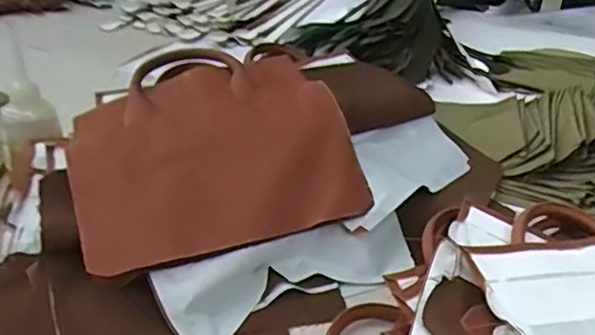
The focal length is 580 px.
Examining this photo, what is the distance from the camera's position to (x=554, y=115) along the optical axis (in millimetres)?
731

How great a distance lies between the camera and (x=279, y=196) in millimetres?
518

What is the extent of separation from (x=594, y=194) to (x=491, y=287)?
0.991 ft

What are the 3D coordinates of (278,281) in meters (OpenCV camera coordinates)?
(-0.017, 0.100, 0.513)

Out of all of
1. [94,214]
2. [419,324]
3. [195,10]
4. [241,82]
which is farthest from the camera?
[195,10]

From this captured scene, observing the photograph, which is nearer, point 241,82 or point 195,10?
point 241,82

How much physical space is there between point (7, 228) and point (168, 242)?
0.177 metres

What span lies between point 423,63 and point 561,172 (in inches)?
17.56

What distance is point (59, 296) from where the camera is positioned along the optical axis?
474mm

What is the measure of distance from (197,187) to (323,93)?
0.520 ft

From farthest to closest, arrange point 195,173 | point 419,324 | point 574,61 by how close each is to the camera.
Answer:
point 574,61
point 195,173
point 419,324

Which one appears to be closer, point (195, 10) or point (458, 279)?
point (458, 279)

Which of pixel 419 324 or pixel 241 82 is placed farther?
pixel 241 82

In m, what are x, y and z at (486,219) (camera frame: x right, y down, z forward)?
(0.160, 0.044, 0.494)

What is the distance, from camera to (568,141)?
678mm

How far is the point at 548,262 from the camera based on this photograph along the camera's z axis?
0.458 metres

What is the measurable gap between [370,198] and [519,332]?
0.626ft

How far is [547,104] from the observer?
2.516ft

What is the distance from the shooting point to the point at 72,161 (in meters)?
0.478

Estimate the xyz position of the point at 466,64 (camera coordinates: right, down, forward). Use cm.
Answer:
(27.7, -16.9, 95.6)

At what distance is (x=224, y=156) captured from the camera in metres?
0.522

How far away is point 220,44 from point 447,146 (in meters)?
0.534

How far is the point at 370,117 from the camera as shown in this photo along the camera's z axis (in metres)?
0.662
